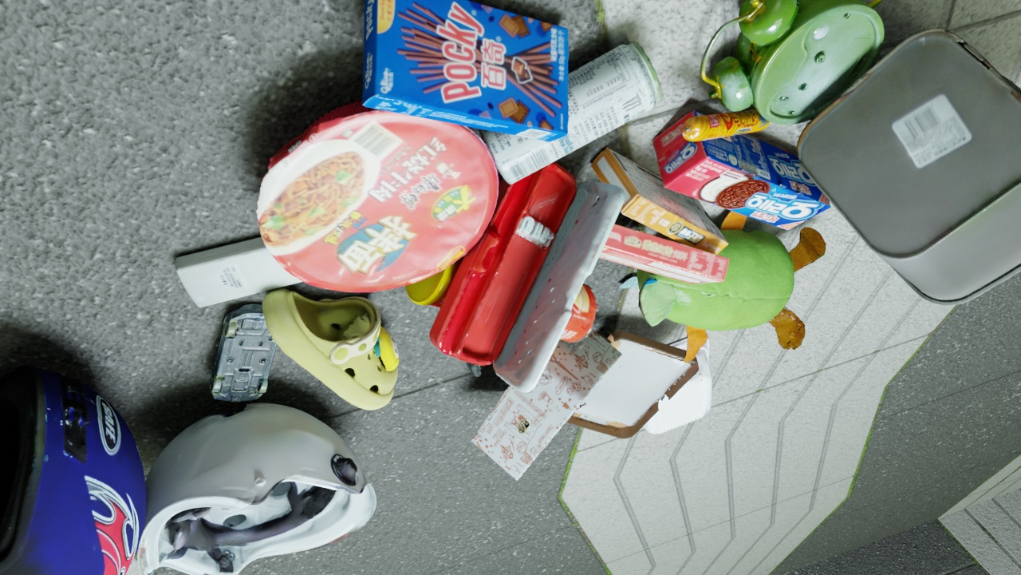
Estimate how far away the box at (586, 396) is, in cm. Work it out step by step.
Edge pixels: (503, 469), (656, 341)
Real span: about 25.2 cm
Apparent span = sqrt((656 - 503)^2 + (469 - 341)^2) = 199 px
Focal length: about 730 px
Depth = focal length * real span / apparent span = 730 * 25.2 / 199 = 92.4 cm
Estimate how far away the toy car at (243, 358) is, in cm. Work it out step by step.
Edge pixels: (254, 303), (237, 402)
Real span: about 10.0 cm
Apparent span = sqrt((254 - 237)^2 + (402 - 303)^2) = 100 px
Depth = focal length * real span / apparent span = 730 * 10.0 / 100 = 73.0 cm
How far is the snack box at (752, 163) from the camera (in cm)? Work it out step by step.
Edge pixels: (654, 138), (823, 212)
Real span: about 18.4 cm
Apparent span = sqrt((823 - 654)^2 + (212 - 138)^2) = 184 px
Depth = focal length * real span / apparent span = 730 * 18.4 / 184 = 73.0 cm
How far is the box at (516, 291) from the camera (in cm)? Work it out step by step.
Edge pixels: (566, 171), (471, 364)
Real span: about 19.2 cm
Apparent span = sqrt((566 - 471)^2 + (364 - 171)^2) = 215 px
Depth = focal length * real span / apparent span = 730 * 19.2 / 215 = 65.2 cm
